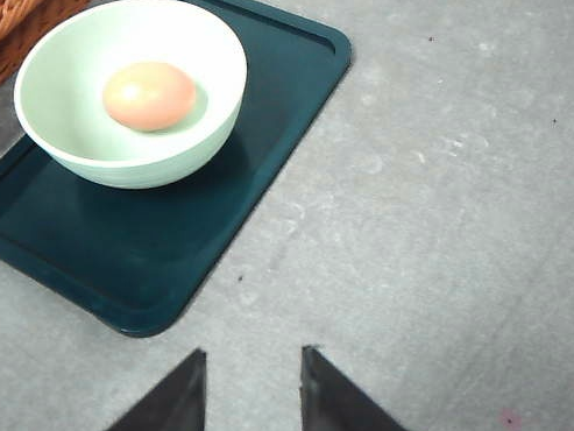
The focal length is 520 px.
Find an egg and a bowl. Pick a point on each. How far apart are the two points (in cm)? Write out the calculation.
Egg: pixel (147, 94), depth: about 33.2 cm
Bowl: pixel (68, 68), depth: about 33.8 cm
Gap across the image: about 5.5 cm
Depth gap = 33.8 - 33.2 = 0.6 cm
Straight-line distance = sqrt(gap across the image^2 + depth gap^2) = sqrt(5.5^2 + 0.6^2) = 5.5 cm
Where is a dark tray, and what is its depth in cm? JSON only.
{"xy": [129, 254], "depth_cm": 31.6}
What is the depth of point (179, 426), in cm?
9.1
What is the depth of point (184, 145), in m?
0.282
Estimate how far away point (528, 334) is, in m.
0.288
